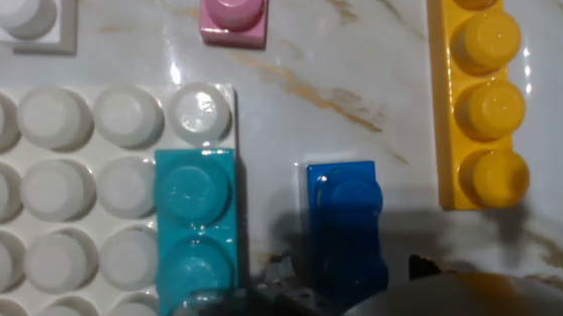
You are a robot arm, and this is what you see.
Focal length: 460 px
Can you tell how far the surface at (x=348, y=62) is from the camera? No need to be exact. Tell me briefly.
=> That's 24 cm.
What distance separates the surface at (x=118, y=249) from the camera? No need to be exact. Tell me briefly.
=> Somewhere near 20 cm.
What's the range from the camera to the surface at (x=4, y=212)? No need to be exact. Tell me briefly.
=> Its depth is about 20 cm.
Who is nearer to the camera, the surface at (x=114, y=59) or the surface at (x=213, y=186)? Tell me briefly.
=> The surface at (x=213, y=186) is closer.
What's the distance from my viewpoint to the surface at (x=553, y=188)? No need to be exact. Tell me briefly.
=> It's about 25 cm away.
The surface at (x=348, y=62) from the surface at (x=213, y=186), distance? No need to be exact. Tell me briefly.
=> They're about 11 cm apart.
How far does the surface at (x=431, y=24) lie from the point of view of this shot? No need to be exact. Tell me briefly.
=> That's 24 cm.
